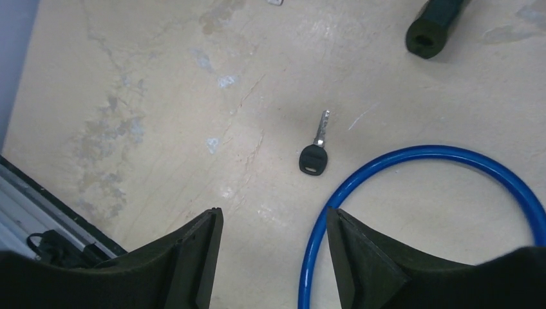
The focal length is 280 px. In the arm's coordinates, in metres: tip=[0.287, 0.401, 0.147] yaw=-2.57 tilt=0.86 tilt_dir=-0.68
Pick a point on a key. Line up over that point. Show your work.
Key: at (313, 157)
Going straight down, the gripper lands at: (321, 203)
Error right in the picture ≈ -0.005 m
Error up in the picture ≈ 0.044 m
Picture right, in the arm's axes = (cos(yaw), sin(yaw)) = (cos(-2.57), sin(-2.57)) = (-0.841, -0.541)
Picture up, in the arm's axes = (-sin(yaw), cos(yaw)) = (0.541, -0.841)
Move = error right × picture right + error up × picture up = -0.005 × (-0.841, -0.541) + 0.044 × (0.541, -0.841) = (0.028, -0.034) m
Goal = tip + move = (0.287, 0.401) + (0.028, -0.034) = (0.315, 0.367) m
Length of the move = √(0.028² + (-0.034)²) = 0.044 m
Lined up to begin with (within 0.02 m)? 0.044 ≥ 0.02, so no
